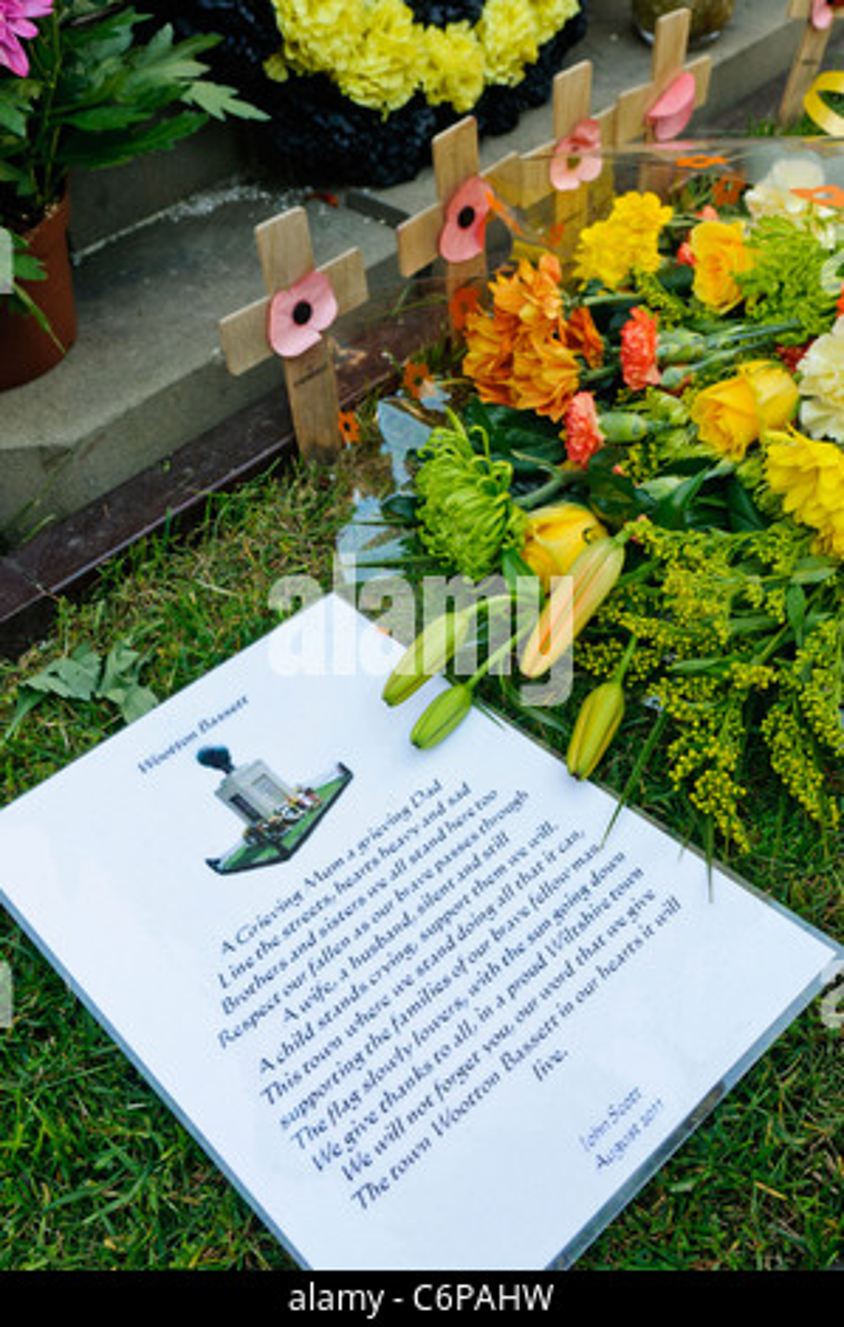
Need depth of the surface at (492, 343) from the camera. Give it in centimeters. Roughly is fine.

~88 centimetres

Depth to the small wooden cross in soil @ (309, 362), please. Give it in centimeters. Roughly is fine.

~89 centimetres

checking depth order, the green lily bud @ (594, 729) or the red flower @ (467, 221) nearer the camera?

the green lily bud

